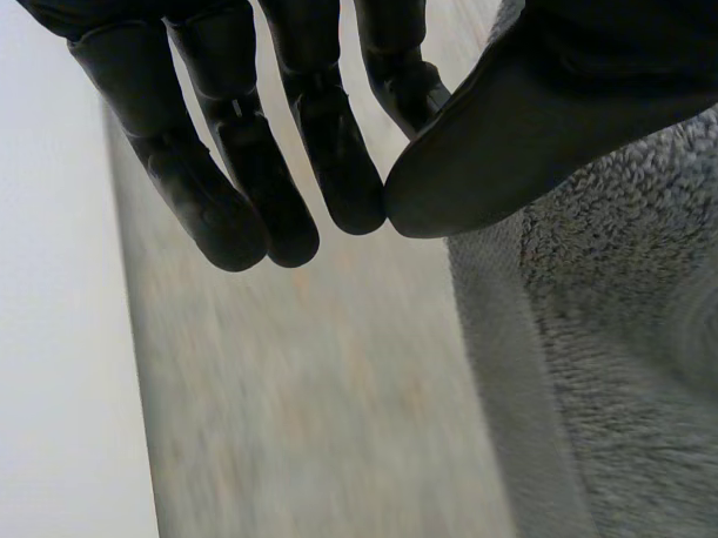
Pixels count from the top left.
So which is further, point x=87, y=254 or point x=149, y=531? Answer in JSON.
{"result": "point x=87, y=254"}
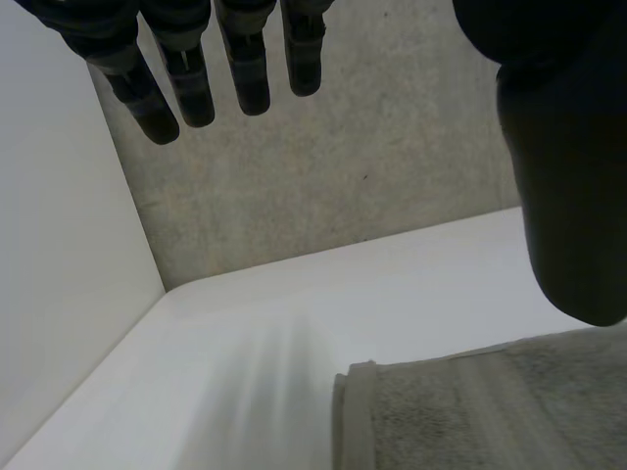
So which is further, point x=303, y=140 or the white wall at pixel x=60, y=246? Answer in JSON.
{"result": "point x=303, y=140"}
